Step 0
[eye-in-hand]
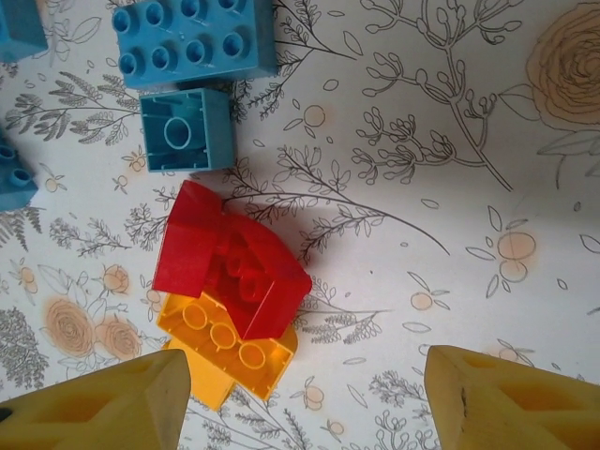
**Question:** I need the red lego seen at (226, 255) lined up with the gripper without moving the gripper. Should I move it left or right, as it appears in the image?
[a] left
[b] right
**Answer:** [b]

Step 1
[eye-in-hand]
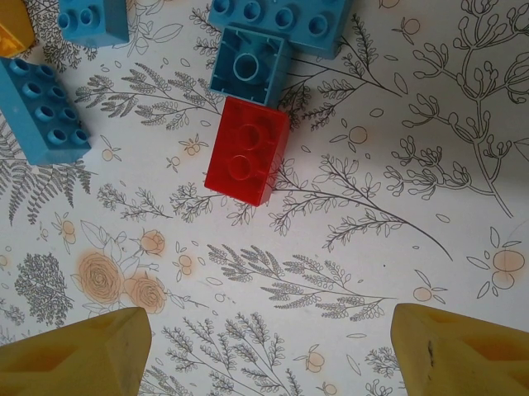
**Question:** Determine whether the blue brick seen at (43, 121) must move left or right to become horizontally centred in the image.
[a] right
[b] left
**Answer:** [a]

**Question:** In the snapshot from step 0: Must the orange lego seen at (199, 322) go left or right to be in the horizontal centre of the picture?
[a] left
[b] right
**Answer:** [b]

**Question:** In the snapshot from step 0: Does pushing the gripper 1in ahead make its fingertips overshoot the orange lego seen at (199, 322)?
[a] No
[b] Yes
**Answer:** [a]

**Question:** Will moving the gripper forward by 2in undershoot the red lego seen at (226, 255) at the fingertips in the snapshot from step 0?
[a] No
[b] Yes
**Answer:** [b]

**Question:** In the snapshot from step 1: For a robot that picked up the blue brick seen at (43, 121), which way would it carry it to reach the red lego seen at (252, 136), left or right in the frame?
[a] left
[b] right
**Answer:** [b]

